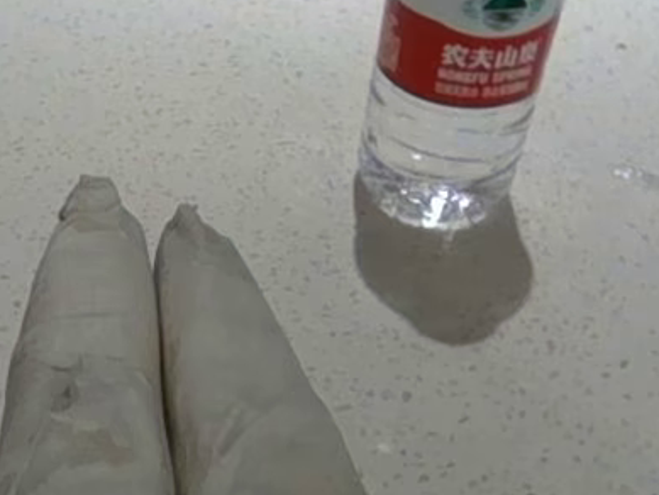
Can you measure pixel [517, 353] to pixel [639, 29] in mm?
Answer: 237 millimetres
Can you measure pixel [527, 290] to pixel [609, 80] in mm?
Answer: 153 millimetres
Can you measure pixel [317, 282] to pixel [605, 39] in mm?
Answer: 229 millimetres
